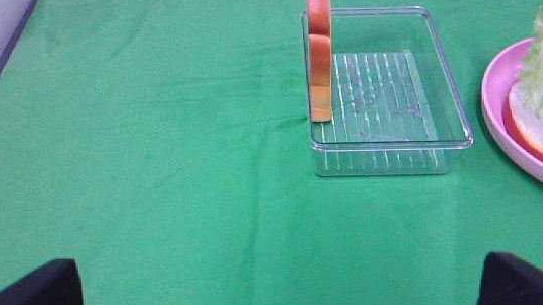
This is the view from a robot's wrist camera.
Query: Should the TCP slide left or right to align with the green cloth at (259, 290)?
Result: Left
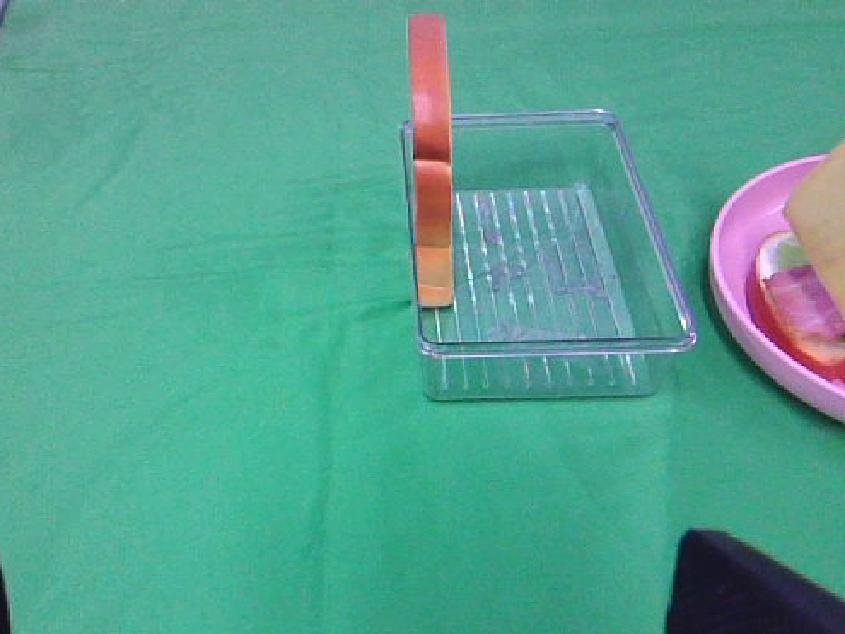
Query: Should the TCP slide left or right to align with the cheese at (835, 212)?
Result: Right
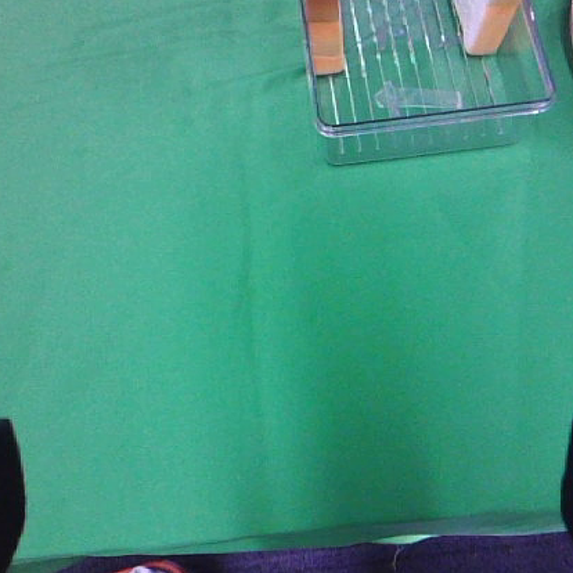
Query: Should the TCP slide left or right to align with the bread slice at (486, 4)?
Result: Right
